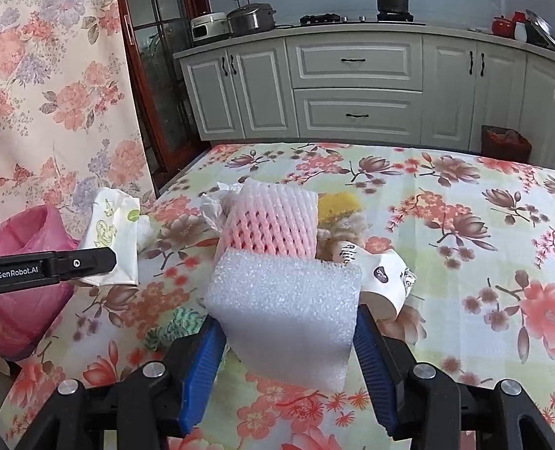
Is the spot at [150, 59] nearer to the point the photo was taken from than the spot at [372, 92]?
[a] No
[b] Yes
a
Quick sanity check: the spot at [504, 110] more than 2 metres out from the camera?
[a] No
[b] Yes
a
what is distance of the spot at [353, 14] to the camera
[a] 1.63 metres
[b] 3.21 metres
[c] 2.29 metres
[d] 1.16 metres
a
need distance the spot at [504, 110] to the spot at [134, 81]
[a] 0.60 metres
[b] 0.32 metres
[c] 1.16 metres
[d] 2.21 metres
d
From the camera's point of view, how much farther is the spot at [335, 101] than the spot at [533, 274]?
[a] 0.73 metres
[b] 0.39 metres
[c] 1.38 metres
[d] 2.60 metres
c
